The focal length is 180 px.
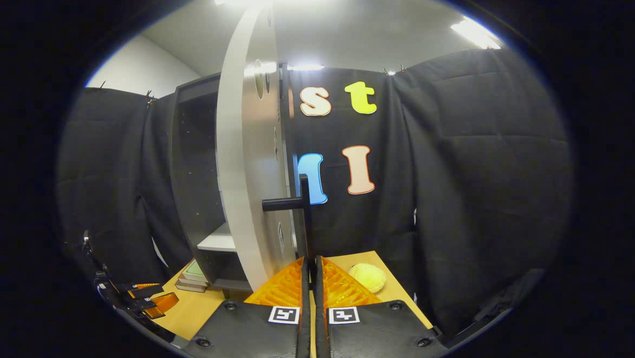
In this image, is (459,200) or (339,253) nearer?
(459,200)

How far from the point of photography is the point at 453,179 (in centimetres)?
67.5

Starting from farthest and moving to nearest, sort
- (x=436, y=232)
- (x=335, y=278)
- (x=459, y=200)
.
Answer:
(x=436, y=232) → (x=459, y=200) → (x=335, y=278)

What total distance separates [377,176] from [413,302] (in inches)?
31.28

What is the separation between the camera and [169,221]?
728 millimetres

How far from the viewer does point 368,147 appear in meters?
0.991

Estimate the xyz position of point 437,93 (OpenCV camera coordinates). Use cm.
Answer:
(68.1, -56.4, 69.1)

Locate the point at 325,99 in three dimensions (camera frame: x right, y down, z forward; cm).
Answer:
(4.9, -55.3, 95.9)

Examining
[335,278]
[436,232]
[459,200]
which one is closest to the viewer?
[335,278]

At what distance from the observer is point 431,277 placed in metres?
0.680

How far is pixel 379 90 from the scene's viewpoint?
1007 millimetres

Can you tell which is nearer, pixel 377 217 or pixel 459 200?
pixel 459 200

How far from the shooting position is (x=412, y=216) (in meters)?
0.903

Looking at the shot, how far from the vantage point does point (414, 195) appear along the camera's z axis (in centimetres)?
91.3

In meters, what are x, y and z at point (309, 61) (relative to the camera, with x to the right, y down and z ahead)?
(-0.050, -0.971, 0.978)

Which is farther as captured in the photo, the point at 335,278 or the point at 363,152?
the point at 363,152

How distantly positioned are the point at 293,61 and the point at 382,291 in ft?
5.192

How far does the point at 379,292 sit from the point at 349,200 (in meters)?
0.593

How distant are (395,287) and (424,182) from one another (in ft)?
2.113

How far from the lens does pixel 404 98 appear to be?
3.054 feet

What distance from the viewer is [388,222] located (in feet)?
3.201

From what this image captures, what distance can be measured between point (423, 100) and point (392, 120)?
26.8cm

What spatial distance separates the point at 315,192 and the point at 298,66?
3.146ft
